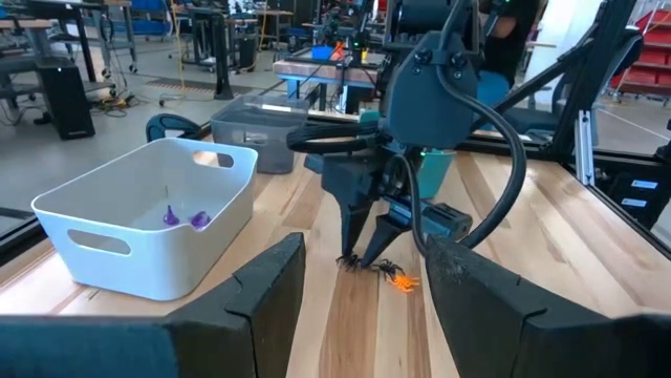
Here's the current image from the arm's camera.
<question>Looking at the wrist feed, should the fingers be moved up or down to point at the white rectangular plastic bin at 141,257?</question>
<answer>down</answer>
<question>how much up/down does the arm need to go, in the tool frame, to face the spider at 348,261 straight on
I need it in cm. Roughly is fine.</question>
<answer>down: 15</answer>
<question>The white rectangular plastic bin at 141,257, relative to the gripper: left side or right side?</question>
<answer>left</answer>
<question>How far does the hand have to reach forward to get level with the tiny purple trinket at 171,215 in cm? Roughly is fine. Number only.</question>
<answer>28</answer>
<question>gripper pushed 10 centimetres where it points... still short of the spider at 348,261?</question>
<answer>yes</answer>
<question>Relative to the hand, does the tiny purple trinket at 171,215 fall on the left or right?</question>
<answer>left</answer>
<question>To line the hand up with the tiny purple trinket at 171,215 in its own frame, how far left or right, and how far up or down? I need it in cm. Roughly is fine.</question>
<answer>left: 22, down: 11</answer>
